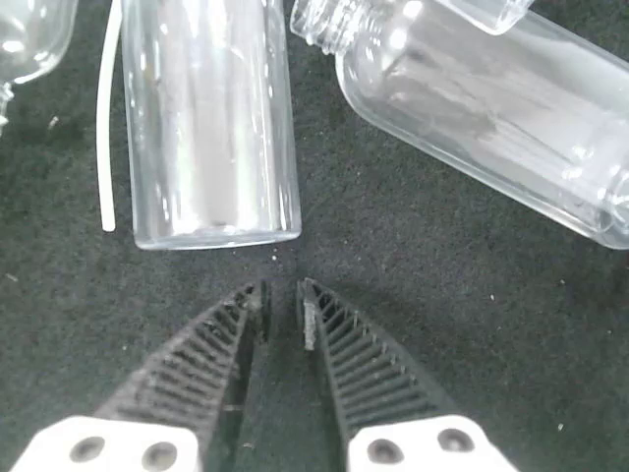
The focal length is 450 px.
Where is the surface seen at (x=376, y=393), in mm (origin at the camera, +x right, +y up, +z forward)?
(13, -32, 89)

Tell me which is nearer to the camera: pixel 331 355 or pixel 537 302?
pixel 331 355

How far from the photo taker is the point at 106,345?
13.1 cm

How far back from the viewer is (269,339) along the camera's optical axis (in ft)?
0.44

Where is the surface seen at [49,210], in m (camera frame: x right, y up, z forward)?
(-0.077, 0.006, 0.132)

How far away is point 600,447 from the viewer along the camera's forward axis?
135 millimetres

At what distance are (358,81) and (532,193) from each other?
0.209 feet

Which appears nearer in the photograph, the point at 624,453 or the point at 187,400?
the point at 187,400

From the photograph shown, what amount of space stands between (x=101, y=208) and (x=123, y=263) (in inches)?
0.68

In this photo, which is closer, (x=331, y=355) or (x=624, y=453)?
(x=331, y=355)

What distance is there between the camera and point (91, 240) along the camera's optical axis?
0.435 ft

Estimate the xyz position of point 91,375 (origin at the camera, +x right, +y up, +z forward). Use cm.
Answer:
(-6.3, -4.2, 13.0)

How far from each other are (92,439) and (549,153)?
5.43 inches

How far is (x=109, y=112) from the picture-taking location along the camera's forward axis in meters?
0.14

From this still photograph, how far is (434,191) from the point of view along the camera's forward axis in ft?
0.45

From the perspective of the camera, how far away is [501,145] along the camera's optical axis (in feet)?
0.45

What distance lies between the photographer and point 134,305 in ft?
0.43

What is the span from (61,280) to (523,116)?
0.15 metres

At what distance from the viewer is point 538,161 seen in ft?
0.45

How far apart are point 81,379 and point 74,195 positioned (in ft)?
0.18

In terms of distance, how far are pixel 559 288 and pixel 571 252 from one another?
12 mm
